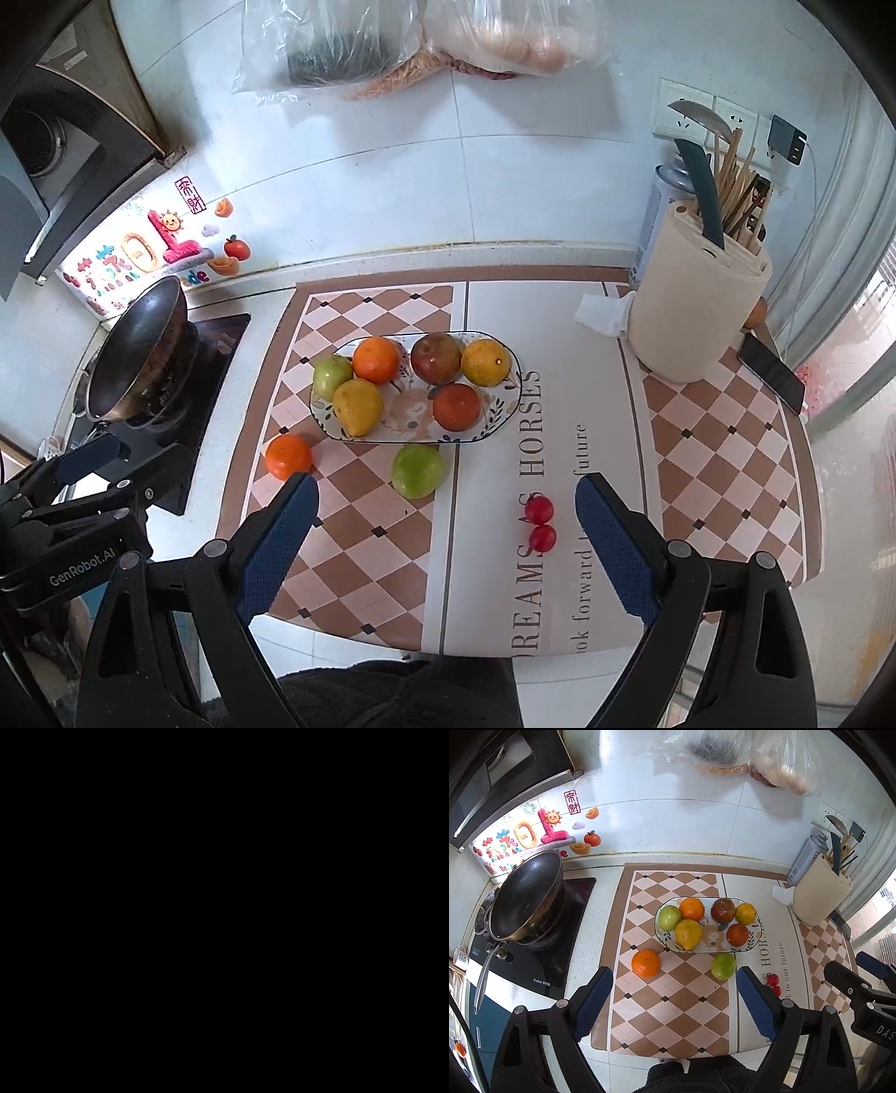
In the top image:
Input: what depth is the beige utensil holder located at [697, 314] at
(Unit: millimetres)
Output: Approximately 307 mm.
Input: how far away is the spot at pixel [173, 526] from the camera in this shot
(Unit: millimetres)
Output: Approximately 392 mm.
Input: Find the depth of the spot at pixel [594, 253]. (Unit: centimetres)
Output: Approximately 51.2 cm.
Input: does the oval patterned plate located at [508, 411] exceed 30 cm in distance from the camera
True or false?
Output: True.
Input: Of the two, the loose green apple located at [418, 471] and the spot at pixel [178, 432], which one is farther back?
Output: The spot at pixel [178, 432].
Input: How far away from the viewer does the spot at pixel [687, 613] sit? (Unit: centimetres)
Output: Approximately 4.6 cm.
